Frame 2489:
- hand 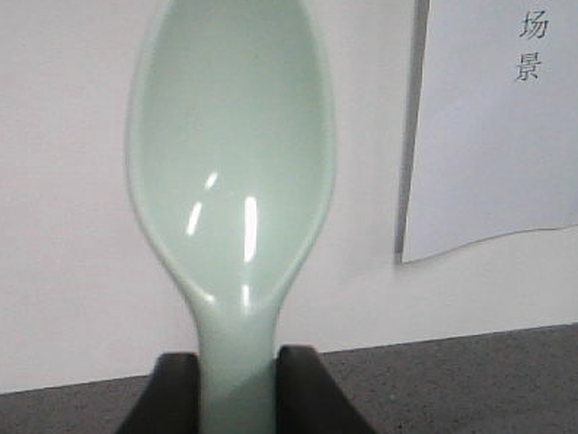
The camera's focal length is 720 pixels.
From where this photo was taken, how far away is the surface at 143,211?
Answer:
Approx. 11.8 cm.
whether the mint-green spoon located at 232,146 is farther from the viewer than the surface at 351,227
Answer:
No.
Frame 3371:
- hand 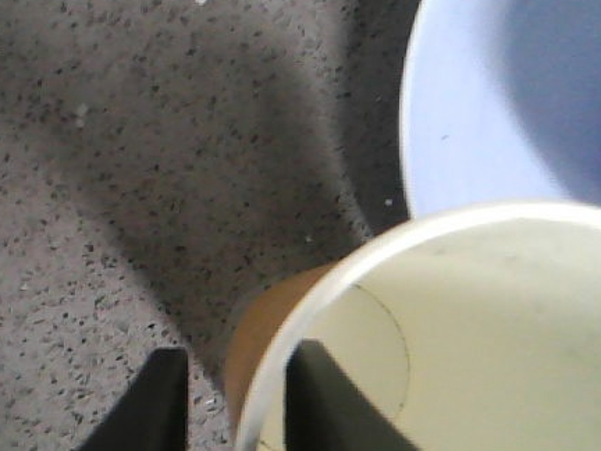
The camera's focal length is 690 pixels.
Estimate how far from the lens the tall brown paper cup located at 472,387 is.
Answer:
Approx. 17.9 cm.
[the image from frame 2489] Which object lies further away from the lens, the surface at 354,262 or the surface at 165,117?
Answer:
The surface at 354,262.
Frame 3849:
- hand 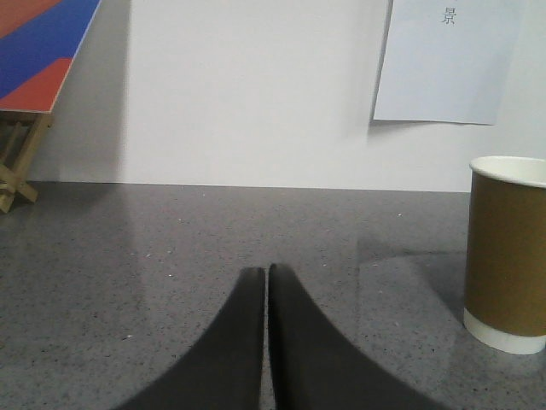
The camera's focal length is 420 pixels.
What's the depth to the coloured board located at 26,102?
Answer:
Approx. 42.2 cm.
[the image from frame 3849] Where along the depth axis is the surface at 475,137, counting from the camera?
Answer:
Approx. 68.5 cm.
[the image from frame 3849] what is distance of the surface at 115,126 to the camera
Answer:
Approx. 67.7 cm.
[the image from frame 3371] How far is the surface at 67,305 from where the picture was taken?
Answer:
Approx. 21.2 cm.
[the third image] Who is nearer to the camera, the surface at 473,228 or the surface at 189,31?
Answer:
The surface at 473,228.
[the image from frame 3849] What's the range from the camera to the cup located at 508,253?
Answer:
Approx. 29.6 cm.
